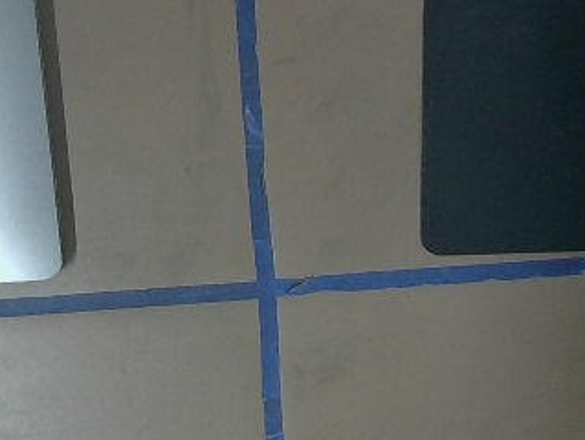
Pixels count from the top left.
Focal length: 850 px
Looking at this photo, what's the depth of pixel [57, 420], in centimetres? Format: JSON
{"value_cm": 46}
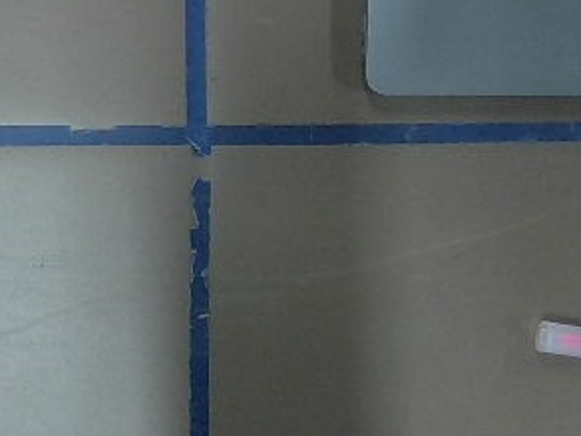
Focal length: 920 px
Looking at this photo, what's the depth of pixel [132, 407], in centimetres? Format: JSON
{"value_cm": 47}
